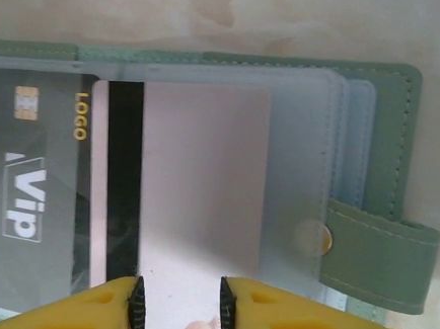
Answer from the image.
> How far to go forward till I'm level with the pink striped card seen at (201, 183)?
Approximately 2.7 cm
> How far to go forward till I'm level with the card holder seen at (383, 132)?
Approximately 2.9 cm
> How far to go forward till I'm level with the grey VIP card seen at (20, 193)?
Approximately 4.6 cm
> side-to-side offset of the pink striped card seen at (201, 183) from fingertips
Right by 0.5 cm
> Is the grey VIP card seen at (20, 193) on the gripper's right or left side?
Left
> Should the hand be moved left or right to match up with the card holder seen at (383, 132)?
Right
